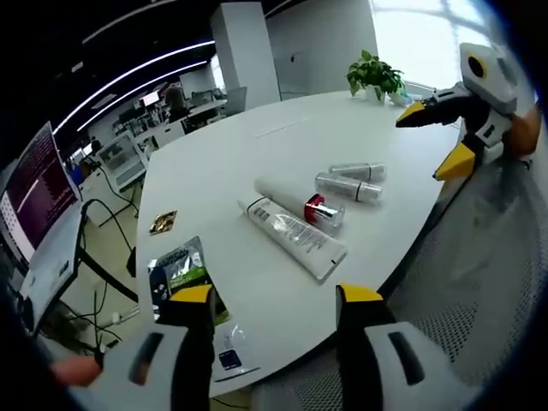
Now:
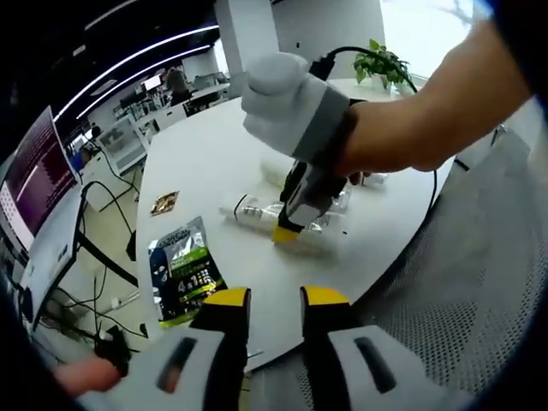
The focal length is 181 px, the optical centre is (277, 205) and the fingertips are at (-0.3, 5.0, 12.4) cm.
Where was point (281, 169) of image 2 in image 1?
[277, 188]
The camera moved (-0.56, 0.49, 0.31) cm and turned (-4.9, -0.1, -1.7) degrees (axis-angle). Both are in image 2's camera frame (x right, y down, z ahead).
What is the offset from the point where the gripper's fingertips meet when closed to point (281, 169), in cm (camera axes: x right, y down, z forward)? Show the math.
Match in image 1: (277, 188)
Lens distortion: small
Without the rotation = (277, 188) rotated by (4.9, 0.1, 1.7) degrees = (278, 172)
Parallax in x = 278 - 281 = -3 px, too small to triangulate
Depth by eye ≈ 29.6 cm
Right of the camera = (x - centre x) * depth / focal length = (281 - 277) * 29.6 / 181 = 0.7 cm
Down from the camera = (y - centre y) * depth / focal length = (169 - 205) * 29.6 / 181 = -5.9 cm
From the fingertips = (right, down, depth) - fingertips = (0.7, -5.9, 29.6) - (-0.3, 5.0, 12.4) = (1.0, -10.9, 17.2) cm
If I closed now, would that point be between the fingertips? no
